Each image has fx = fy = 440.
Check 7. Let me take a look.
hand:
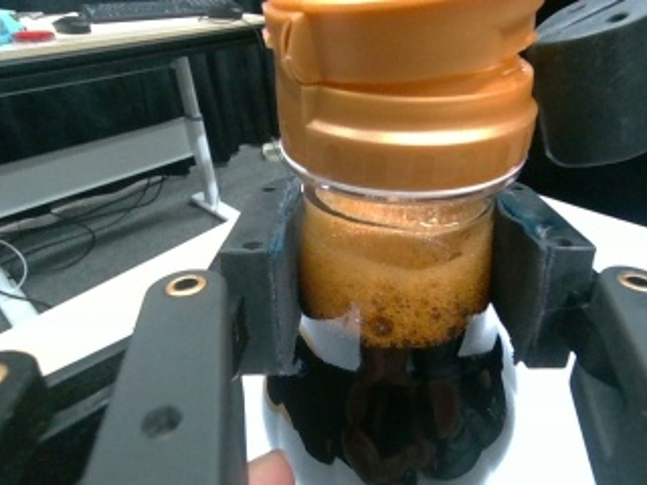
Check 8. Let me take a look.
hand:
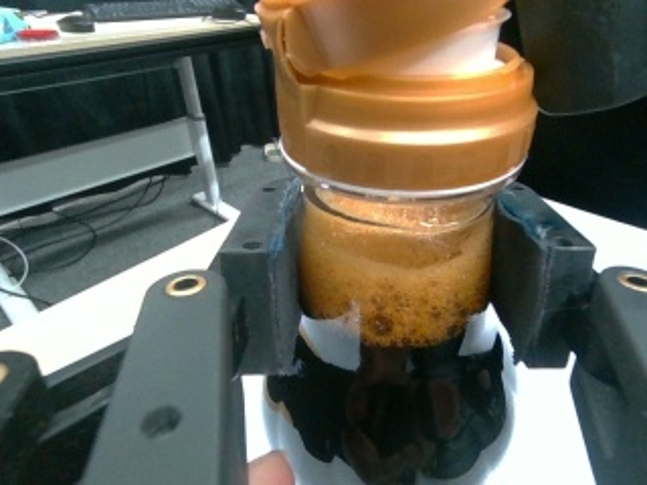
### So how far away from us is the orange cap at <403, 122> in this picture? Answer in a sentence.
Its depth is about 2.7 in.

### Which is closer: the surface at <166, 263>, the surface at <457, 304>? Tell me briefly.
Should be the surface at <457, 304>.

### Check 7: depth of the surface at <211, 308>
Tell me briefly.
Depth: 2.9 in.

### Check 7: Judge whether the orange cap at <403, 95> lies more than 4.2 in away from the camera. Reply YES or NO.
NO.

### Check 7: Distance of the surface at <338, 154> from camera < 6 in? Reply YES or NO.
YES.

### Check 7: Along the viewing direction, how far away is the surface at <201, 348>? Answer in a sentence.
It's roughly 2.6 in from the lens.

